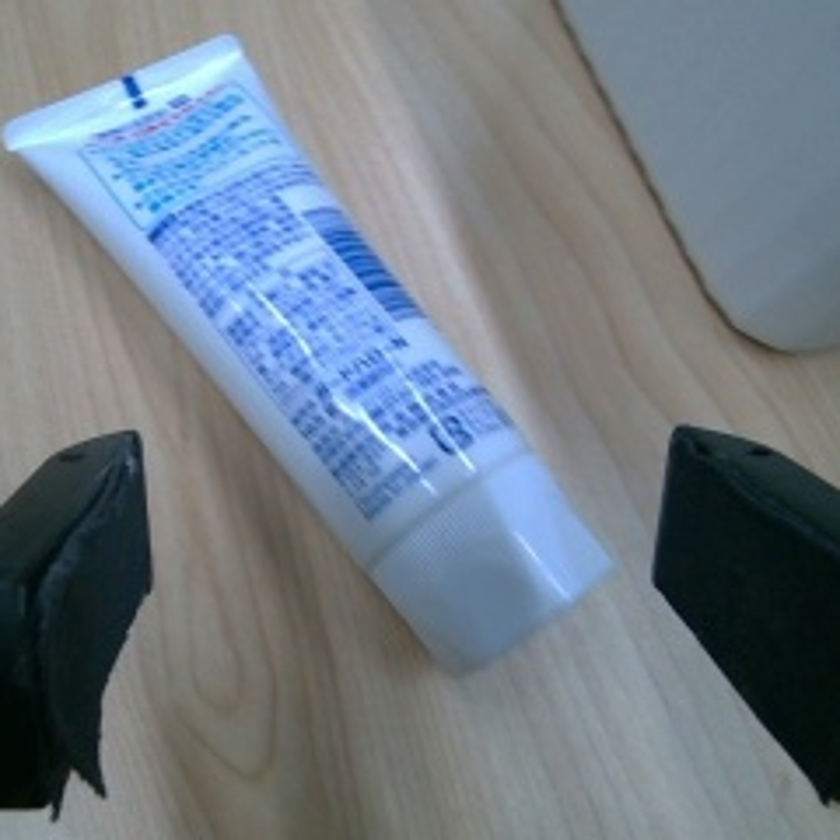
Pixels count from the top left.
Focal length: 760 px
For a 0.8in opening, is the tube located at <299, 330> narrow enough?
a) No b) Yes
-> a)
